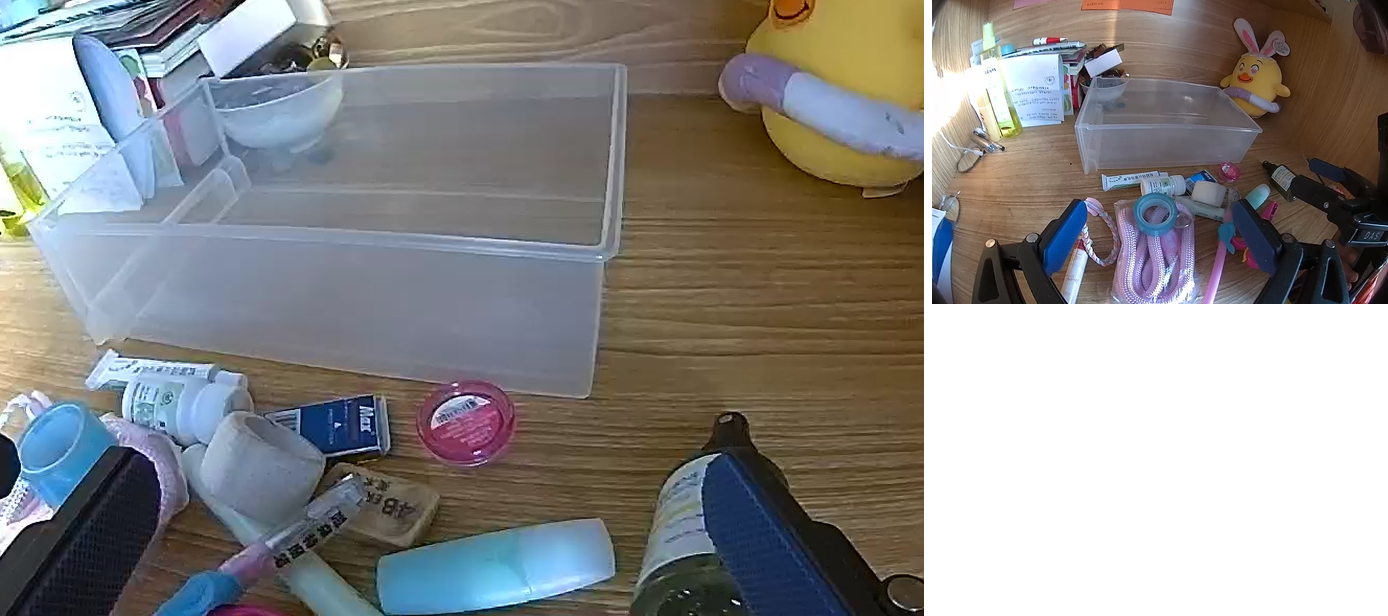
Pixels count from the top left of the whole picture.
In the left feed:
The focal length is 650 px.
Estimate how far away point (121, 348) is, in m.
0.294
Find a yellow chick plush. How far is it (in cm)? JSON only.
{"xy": [871, 42], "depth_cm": 23.6}
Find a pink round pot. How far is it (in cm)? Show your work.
Position in the image: (466, 421)
Edges: (417, 423), (517, 423)
Span in the image = 517 − 417 = 100 px
Real span ≈ 3.5 cm
Depth = focal length × real span ÷ span in the image = 650 × 3.5 ÷ 100 = 22.8 cm
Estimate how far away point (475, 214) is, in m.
0.335
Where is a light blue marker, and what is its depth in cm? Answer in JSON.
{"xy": [495, 574], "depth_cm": 17.0}
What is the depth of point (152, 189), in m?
0.332
